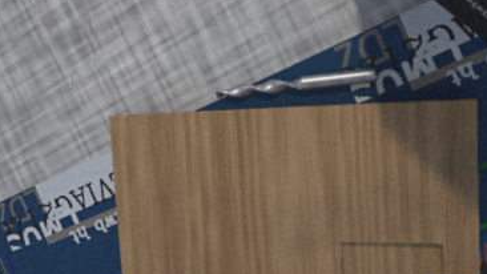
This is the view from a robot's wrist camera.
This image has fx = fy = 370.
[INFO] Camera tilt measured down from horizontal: 73 deg
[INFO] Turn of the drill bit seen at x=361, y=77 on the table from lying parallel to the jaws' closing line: 5 deg
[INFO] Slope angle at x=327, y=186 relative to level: 0 deg
